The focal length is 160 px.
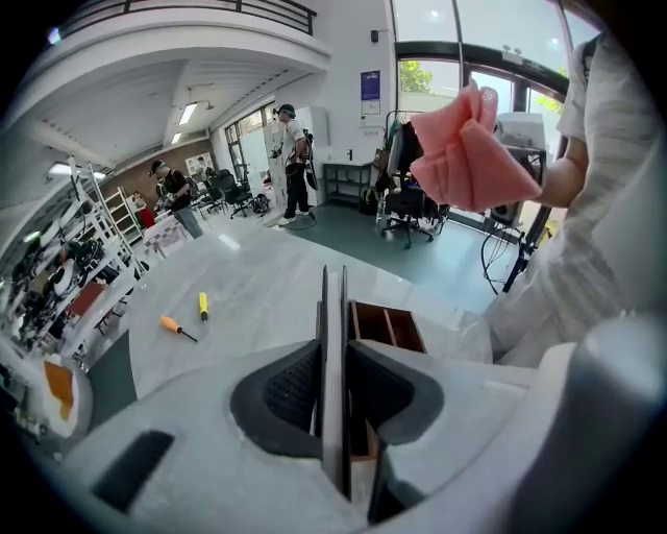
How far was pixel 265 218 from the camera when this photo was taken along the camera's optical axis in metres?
3.161

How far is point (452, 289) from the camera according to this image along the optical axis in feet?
4.106

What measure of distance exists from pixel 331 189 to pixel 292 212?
2.980 ft

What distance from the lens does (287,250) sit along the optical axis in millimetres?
537

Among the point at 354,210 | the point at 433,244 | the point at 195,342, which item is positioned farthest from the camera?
the point at 354,210

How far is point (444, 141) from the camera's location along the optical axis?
0.086 metres

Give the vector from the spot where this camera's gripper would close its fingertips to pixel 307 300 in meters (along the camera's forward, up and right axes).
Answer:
(0.261, -0.040, -0.071)

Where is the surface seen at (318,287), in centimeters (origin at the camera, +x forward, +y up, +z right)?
(40.3, -6.5, -4.0)

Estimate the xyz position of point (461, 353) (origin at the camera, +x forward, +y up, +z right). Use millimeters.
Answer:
(244, -187, 261)

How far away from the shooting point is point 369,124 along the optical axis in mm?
1953

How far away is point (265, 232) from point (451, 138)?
0.694 meters

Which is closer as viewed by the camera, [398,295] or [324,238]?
[398,295]

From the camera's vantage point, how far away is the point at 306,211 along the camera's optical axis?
2625 mm

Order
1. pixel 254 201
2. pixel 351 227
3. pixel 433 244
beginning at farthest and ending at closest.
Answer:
pixel 254 201, pixel 351 227, pixel 433 244

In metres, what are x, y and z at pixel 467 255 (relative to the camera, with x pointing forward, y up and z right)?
(1.610, 0.089, 1.661)

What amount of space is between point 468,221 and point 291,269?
9.826 ft

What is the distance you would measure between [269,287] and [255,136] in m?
5.097

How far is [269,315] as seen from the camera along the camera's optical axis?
0.339m

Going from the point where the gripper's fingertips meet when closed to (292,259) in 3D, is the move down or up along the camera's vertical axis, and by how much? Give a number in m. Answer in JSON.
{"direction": "up", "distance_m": 0.063}

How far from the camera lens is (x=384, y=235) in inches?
78.35

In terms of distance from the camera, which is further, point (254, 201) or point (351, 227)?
point (254, 201)

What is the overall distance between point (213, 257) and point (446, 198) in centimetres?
70.0

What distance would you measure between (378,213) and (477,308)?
180.6cm

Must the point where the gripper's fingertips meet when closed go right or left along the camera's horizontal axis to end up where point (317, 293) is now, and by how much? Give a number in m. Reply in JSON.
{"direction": "left", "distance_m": 0.050}

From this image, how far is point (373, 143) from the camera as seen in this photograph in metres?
2.105

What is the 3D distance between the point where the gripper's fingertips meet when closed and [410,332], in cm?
19.4

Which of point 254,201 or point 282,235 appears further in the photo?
point 254,201
